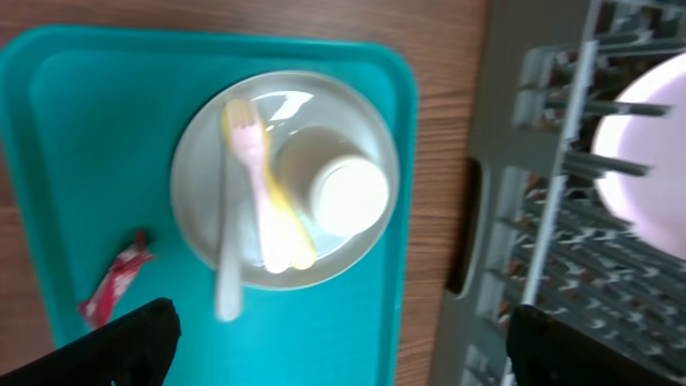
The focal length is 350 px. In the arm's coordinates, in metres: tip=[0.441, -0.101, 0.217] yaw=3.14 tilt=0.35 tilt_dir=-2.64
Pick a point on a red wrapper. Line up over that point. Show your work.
Red wrapper: pixel (97, 309)
Spot straight below the gripper: (267, 166)
Gap right in the image ~ -0.140 m
Gap up in the image ~ -0.110 m
Image right, in the arm's axes = (cos(yaw), sin(yaw)) = (cos(3.14), sin(3.14)) = (-1.000, 0.002)
Image up, in the arm's axes = (-sin(yaw), cos(yaw)) = (-0.002, -1.000)
Move = gap right * image right + gap up * image up = -0.140 * (-1.000, 0.002) + (-0.110) * (-0.002, -1.000) = (0.140, 0.110) m
Target = tip + move = (0.441, -0.101) + (0.140, 0.110) = (0.581, 0.009) m
Distance to move = sqrt(0.140**2 + 0.110**2) = 0.178 m
Lined up before moving (within 0.02 m)? 0.178 >= 0.02, so no
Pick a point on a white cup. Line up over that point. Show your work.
White cup: pixel (334, 182)
Spot straight below the gripper: (267, 166)
Gap right in the image ~ 0.035 m
Gap up in the image ~ 0.002 m
Image right, in the arm's axes = (cos(yaw), sin(yaw)) = (cos(3.14), sin(3.14)) = (-1.000, 0.002)
Image up, in the arm's axes = (-sin(yaw), cos(yaw)) = (-0.002, -1.000)
Move = gap right * image right + gap up * image up = 0.035 * (-1.000, 0.002) + 0.002 * (-0.002, -1.000) = (-0.035, -0.002) m
Target = tip + move = (0.441, -0.101) + (-0.035, -0.002) = (0.406, -0.103) m
Distance to move = sqrt((-0.035)**2 + (-0.002)**2) = 0.035 m
Lined up before moving (within 0.02 m)? 0.035 >= 0.02, so no
